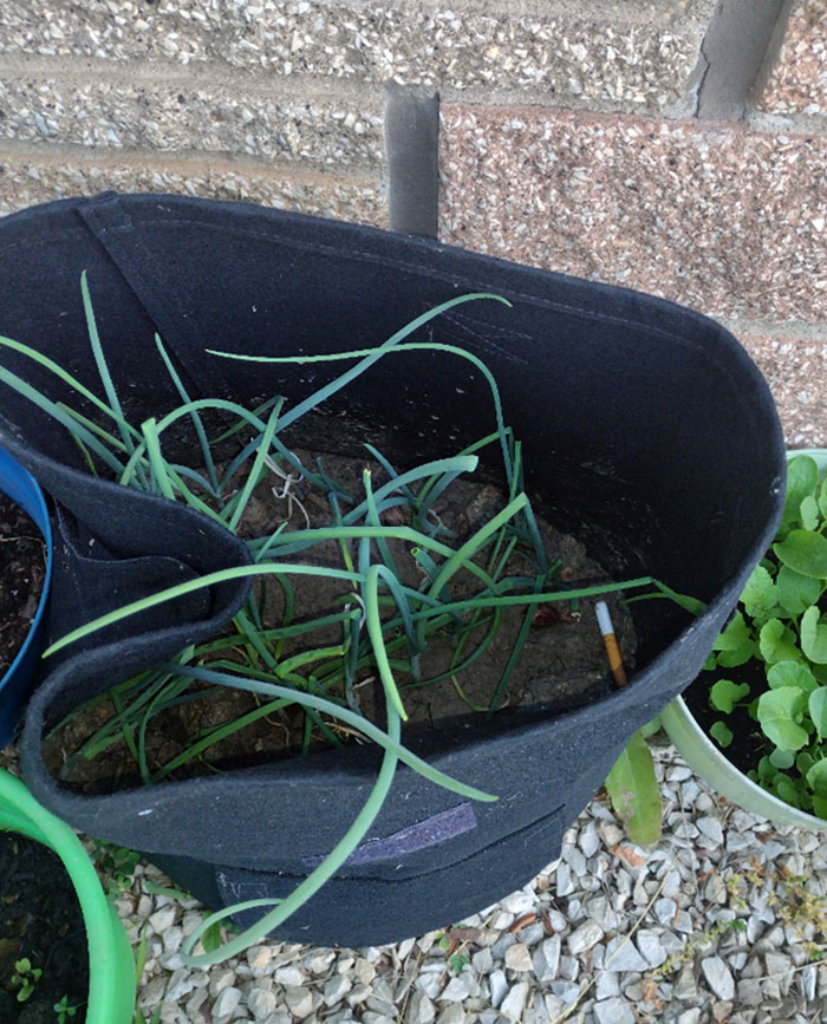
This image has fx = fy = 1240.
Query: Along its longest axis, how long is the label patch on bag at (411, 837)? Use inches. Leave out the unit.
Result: 3.3
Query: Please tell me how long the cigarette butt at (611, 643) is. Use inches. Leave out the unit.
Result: 2.1
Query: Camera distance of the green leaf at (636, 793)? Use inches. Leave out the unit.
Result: 31.8
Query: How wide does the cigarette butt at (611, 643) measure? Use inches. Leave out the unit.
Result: 0.3
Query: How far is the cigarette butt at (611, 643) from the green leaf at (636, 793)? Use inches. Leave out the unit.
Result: 5.0
